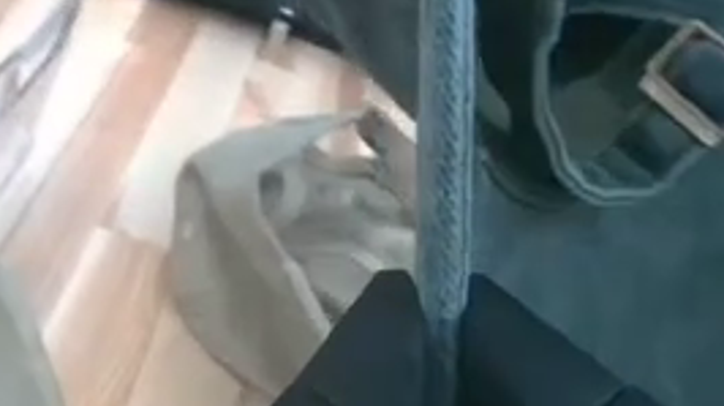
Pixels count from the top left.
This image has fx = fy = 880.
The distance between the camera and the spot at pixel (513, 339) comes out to 0.085m.
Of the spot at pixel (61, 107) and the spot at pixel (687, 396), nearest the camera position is the spot at pixel (687, 396).
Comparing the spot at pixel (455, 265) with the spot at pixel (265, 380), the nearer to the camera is the spot at pixel (455, 265).
